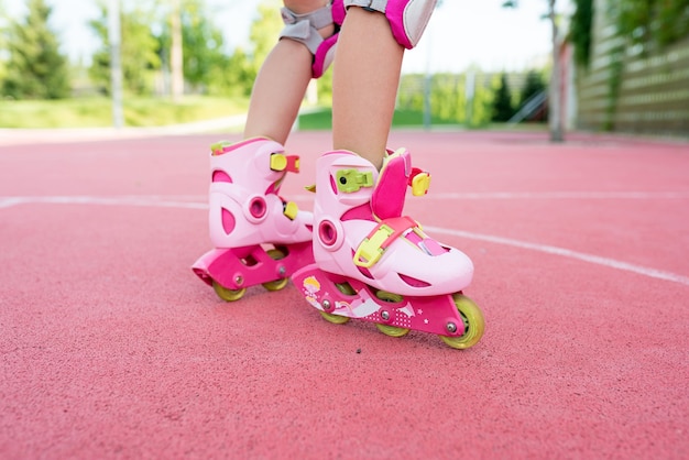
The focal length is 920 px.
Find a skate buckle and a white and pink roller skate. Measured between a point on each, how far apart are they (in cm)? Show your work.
Skate buckle: pixel (381, 240), depth ~ 113.8 cm
White and pink roller skate: pixel (384, 254), depth ~ 113.5 cm
Gap across the image ~ 1.8 cm
Depth gap = 113.8 - 113.5 = 0.3 cm
Total distance = sqrt(gap across the image**2 + depth gap**2) = sqrt(1.8**2 + 0.3**2) = 1.8 cm
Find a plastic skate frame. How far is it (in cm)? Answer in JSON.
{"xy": [251, 266], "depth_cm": 134.4}
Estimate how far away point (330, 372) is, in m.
1.060
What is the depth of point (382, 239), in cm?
113.9
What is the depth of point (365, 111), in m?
1.175
